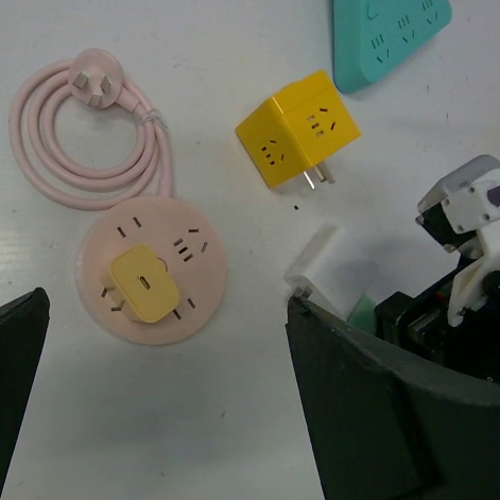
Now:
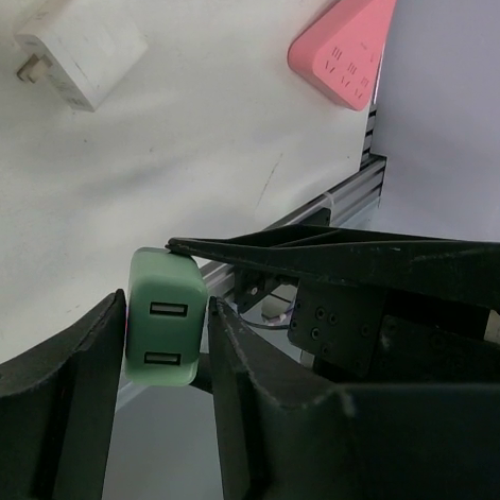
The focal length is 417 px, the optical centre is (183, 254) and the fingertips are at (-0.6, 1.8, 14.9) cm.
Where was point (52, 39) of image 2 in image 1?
[312, 274]
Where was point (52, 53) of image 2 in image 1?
[313, 283]
